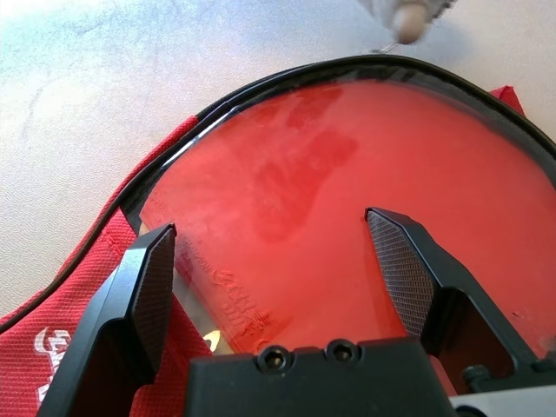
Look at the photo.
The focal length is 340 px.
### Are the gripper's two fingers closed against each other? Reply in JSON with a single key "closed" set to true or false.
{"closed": false}

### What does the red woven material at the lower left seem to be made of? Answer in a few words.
Woven fabric, probably nylon or polyester

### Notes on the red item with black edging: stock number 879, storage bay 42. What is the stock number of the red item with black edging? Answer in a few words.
Stock number 879

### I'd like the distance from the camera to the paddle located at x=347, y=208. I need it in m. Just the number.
0.138

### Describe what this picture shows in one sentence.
A black robot gripper with two open fingers is positioned over a red item with a clear, shiny cover, black curved edging and red fabric, lying on a pale surface.

